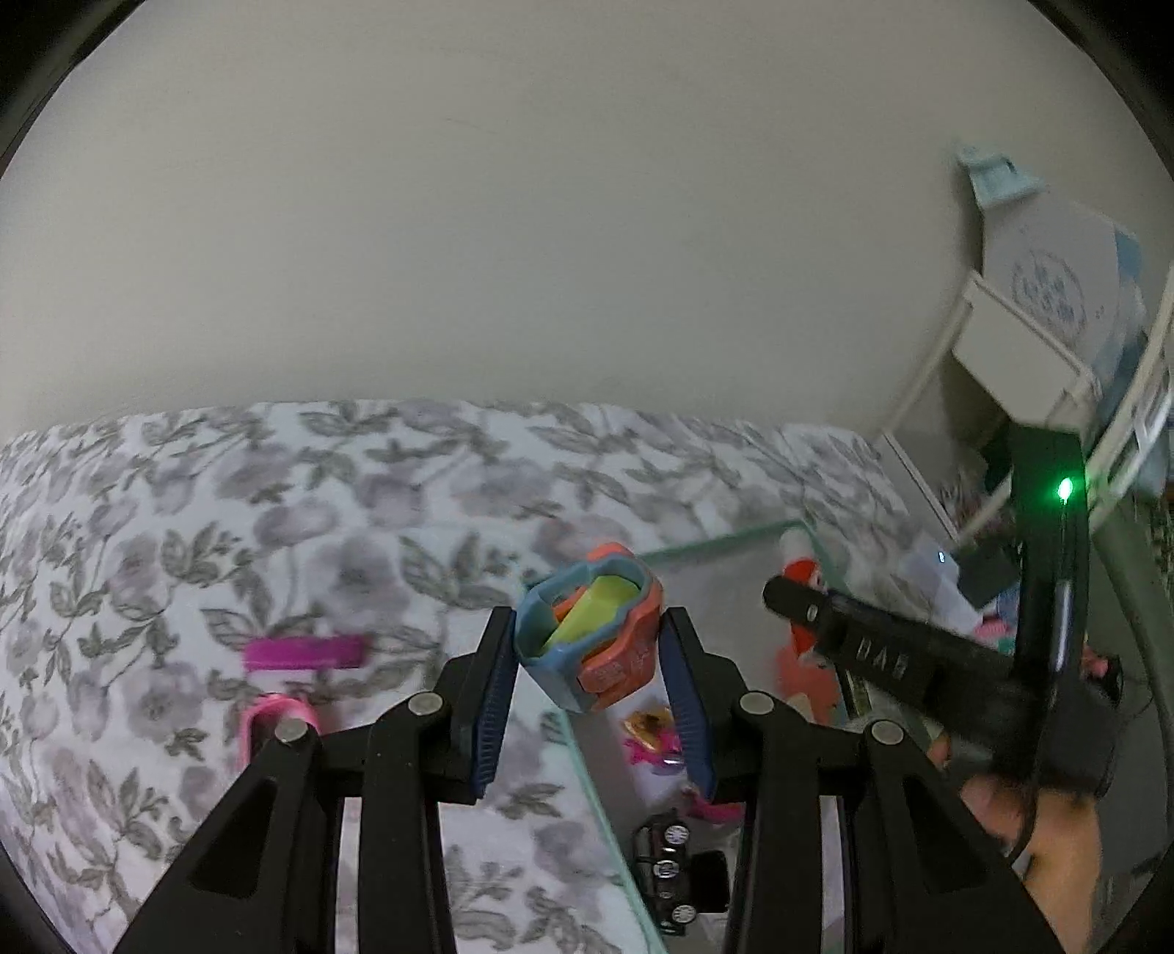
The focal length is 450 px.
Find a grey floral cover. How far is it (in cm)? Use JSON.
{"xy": [340, 488], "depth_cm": 30.3}
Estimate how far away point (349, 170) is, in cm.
24.3
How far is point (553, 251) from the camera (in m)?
0.33
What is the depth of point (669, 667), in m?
0.10
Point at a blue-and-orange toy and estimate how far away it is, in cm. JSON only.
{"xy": [588, 624], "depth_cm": 10.5}
